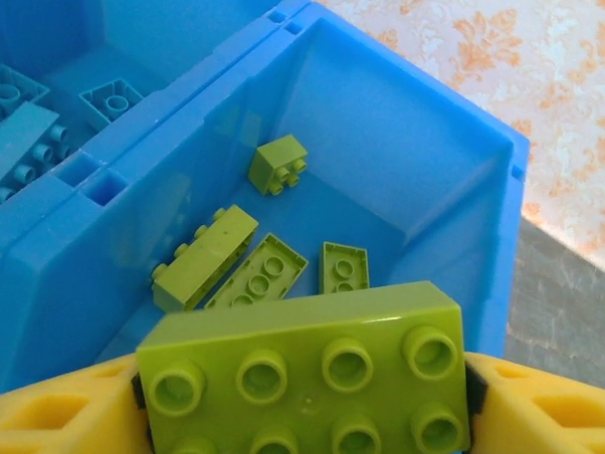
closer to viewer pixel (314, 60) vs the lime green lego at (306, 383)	the lime green lego at (306, 383)
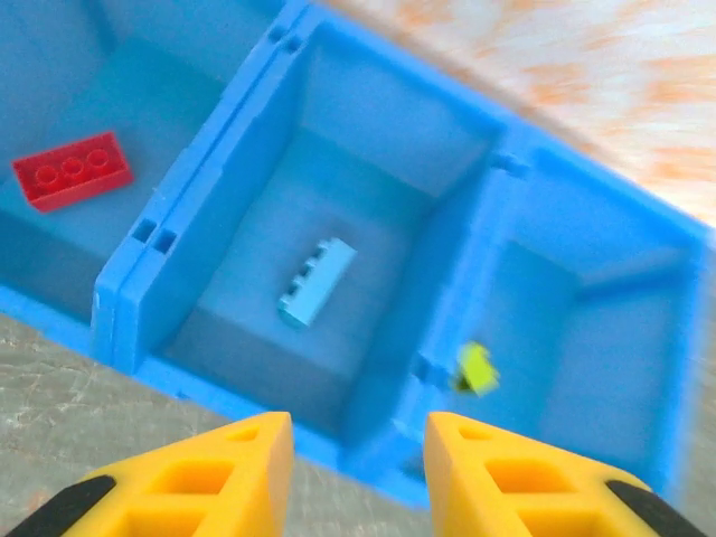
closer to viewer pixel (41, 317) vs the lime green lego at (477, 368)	pixel (41, 317)
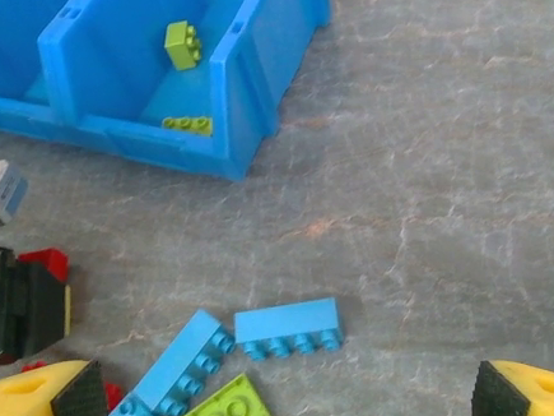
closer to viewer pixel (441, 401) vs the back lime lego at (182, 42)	pixel (441, 401)
